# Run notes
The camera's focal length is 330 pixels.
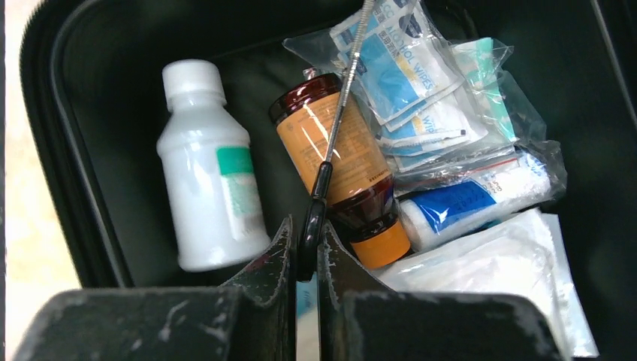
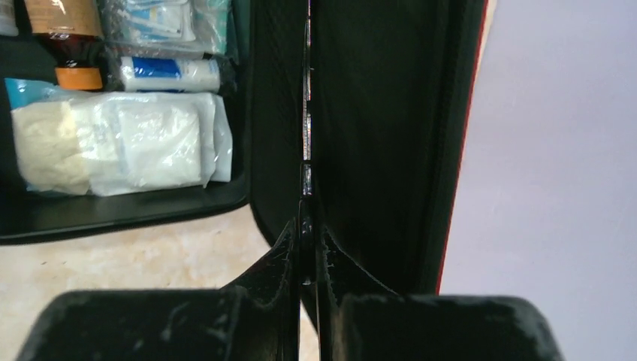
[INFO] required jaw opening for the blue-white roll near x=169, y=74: 1.1 inches.
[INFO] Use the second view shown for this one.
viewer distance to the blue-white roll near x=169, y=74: 11.2 inches.
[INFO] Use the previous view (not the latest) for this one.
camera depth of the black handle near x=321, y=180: 5.1 inches.
